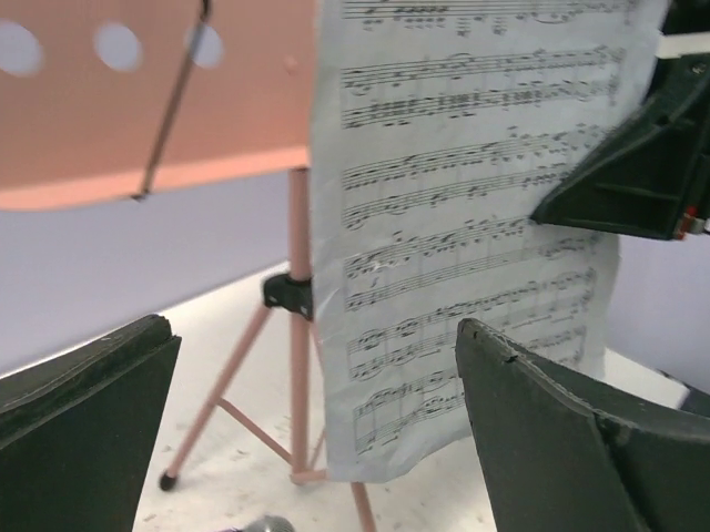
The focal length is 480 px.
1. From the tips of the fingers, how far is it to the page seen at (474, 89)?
Right now, the page is 139 millimetres from the gripper tips.
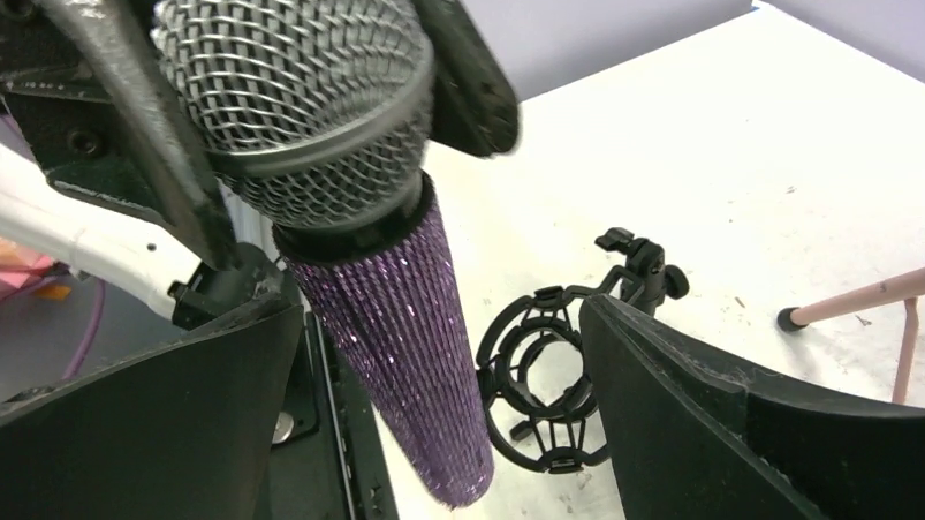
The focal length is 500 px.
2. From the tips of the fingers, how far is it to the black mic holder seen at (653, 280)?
Right now, the black mic holder seen at (653, 280) is 179 millimetres from the gripper tips.
